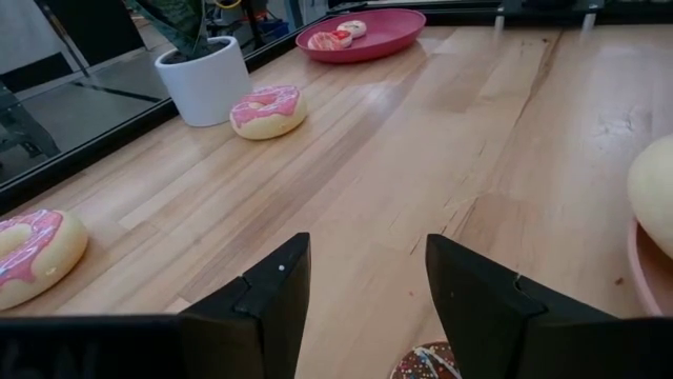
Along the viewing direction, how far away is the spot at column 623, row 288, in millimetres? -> Roughly 169 mm from the viewpoint.
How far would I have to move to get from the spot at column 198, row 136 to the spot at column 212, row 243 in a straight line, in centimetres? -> That's roughly 18.7 cm.
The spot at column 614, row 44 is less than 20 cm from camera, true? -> No
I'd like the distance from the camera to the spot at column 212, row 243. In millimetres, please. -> Around 246 mm.
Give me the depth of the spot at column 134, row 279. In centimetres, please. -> 23.2 cm from the camera.
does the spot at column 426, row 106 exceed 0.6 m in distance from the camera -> No
